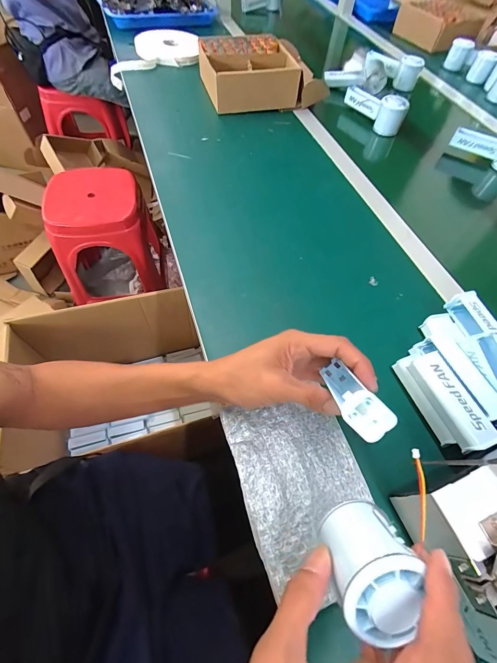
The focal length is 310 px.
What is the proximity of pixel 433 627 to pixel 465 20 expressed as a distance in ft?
4.653

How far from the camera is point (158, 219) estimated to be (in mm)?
1303

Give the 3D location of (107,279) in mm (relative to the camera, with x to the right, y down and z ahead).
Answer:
(-597, -220, 1306)

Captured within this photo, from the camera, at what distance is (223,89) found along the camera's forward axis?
2.047 ft

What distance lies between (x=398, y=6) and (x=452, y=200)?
1059mm

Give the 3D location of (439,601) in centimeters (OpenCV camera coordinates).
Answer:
(10.1, 14.2, 16.2)

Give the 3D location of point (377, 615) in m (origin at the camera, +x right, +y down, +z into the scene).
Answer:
(0.074, 0.162, 0.176)

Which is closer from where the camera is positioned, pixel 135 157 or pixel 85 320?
pixel 85 320

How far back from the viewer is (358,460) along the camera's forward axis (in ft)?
1.152

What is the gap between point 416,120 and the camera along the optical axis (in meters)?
1.344

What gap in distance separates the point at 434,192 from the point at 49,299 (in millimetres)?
2082

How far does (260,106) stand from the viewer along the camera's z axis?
0.672 meters

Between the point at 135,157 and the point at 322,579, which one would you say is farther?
the point at 135,157

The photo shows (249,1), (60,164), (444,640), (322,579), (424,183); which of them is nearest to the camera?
(444,640)

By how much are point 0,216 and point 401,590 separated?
1451mm

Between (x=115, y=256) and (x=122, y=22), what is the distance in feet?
2.556

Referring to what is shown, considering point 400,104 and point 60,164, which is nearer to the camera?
point 400,104

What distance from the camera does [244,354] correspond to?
0.295 m

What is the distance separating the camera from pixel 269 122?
659 millimetres

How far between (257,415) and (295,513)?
9.8cm

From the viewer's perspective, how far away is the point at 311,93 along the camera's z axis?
68.2cm

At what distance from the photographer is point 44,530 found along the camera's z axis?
35.3cm

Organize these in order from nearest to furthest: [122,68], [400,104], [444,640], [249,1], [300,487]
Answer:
[444,640], [300,487], [400,104], [122,68], [249,1]
